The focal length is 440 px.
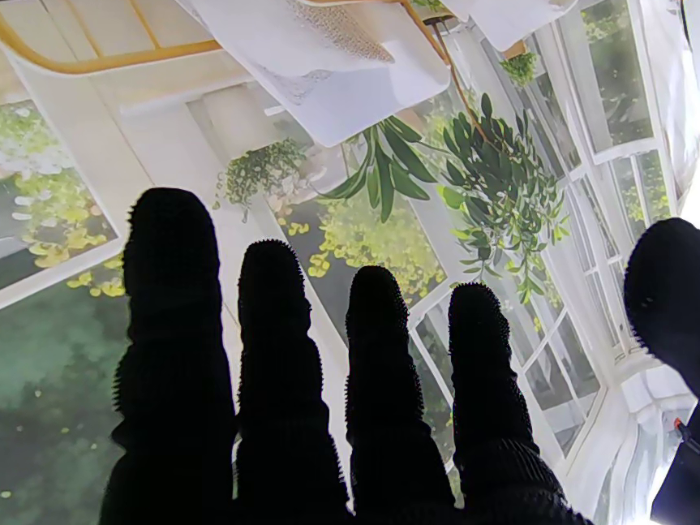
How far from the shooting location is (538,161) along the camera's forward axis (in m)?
0.786

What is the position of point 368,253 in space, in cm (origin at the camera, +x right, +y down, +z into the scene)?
(2.3, -1.1, 52.5)

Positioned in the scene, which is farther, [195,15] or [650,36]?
[650,36]

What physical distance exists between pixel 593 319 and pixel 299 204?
24.16 inches

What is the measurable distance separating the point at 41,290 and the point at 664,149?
3.632ft

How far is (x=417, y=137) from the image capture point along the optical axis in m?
0.604

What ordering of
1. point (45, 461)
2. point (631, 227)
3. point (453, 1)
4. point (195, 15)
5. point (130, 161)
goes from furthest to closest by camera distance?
point (631, 227)
point (453, 1)
point (195, 15)
point (130, 161)
point (45, 461)

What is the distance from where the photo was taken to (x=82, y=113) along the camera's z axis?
0.385 m

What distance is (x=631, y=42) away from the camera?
0.889 metres

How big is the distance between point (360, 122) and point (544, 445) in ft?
1.743

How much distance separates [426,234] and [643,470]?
0.669 metres

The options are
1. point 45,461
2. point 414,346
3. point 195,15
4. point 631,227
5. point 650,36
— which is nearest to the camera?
point 45,461

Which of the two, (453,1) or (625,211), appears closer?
(453,1)

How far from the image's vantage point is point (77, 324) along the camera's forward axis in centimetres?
36.3

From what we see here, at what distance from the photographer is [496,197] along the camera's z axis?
67.7cm

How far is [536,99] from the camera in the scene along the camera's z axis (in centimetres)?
84.8

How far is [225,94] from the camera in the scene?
460 millimetres

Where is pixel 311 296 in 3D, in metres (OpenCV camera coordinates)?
(-0.040, 0.036, 0.480)

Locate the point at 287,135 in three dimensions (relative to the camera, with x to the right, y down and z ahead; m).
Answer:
(-0.068, -0.141, 0.491)

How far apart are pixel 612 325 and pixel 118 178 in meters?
0.865

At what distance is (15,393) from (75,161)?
0.614 ft

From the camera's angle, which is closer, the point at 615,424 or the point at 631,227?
the point at 615,424

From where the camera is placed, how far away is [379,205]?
0.543m
